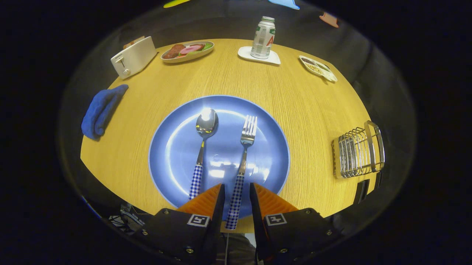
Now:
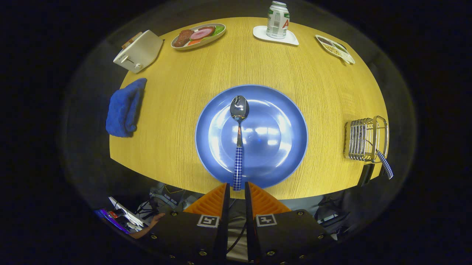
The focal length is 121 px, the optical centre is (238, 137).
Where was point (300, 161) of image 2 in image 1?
[281, 187]
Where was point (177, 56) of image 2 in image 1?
[162, 68]
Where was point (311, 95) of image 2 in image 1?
[291, 112]
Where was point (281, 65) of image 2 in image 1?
[260, 82]
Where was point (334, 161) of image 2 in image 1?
[324, 184]
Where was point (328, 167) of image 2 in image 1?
[317, 191]
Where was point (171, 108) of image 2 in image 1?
[139, 117]
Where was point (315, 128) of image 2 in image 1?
[298, 147]
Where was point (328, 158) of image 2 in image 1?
[317, 181]
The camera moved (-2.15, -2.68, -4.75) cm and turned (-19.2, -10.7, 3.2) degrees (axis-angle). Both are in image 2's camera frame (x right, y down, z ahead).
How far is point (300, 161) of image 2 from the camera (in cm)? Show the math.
Match in image 1: (281, 187)
Lens distortion: too large to triangulate
Depth: about 18.7 cm
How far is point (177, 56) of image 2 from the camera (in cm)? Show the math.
Match in image 1: (162, 68)
Lens distortion: too large to triangulate
Depth: about 26.2 cm
